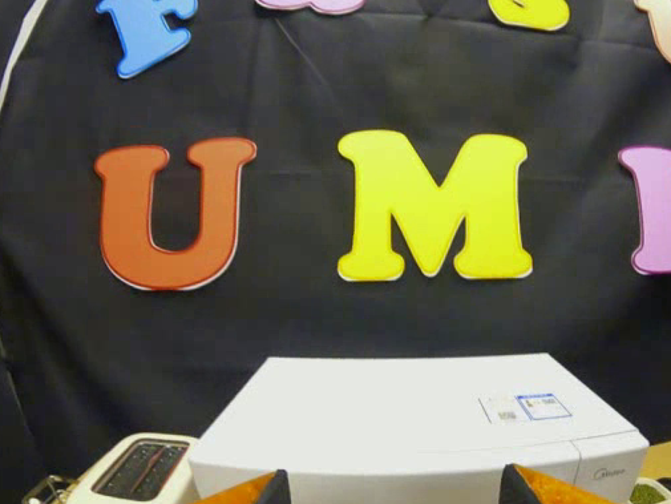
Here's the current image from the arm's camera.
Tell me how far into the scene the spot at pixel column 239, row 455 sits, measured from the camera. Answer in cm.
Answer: 29.2 cm, roughly.
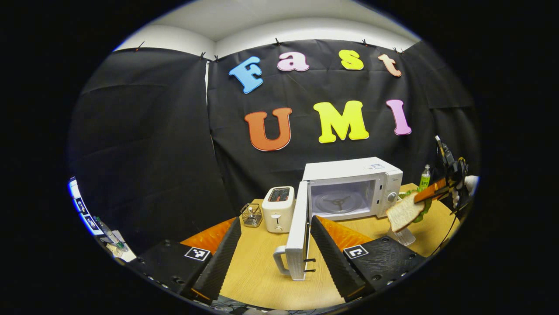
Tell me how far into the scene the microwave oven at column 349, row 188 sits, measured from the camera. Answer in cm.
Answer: 66.0 cm, roughly.
